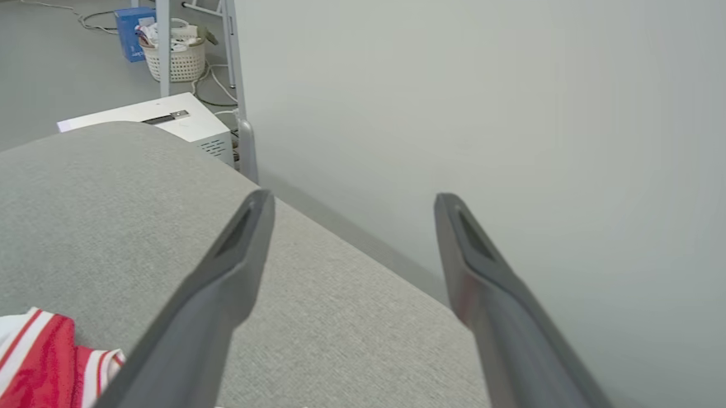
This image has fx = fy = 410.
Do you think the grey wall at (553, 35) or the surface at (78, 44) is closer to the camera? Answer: The grey wall at (553, 35)
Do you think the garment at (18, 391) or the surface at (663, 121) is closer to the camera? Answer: The garment at (18, 391)
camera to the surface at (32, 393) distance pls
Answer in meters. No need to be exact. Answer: 0.25 meters
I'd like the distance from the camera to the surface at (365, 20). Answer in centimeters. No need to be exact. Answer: 50 centimeters
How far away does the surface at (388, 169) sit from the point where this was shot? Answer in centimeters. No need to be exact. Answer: 60 centimeters
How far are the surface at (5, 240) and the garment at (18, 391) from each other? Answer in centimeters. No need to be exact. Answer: 20 centimeters
